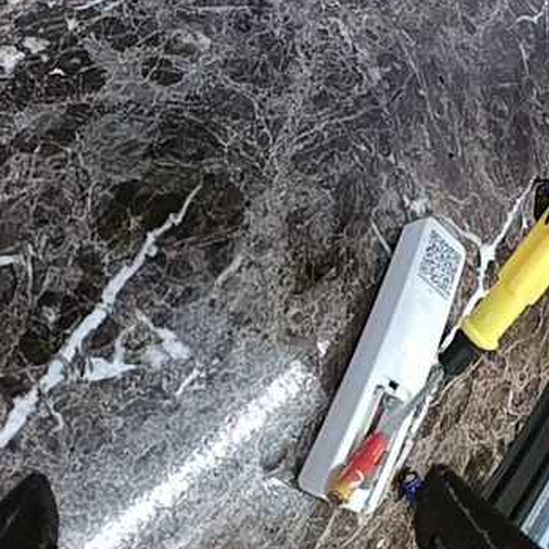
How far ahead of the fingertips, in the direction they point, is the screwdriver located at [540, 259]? To be level with the screwdriver located at [540, 259], the gripper must still advance 9.5 centimetres.
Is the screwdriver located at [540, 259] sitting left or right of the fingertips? To grasp the screwdriver located at [540, 259], the jaws have to slide right.
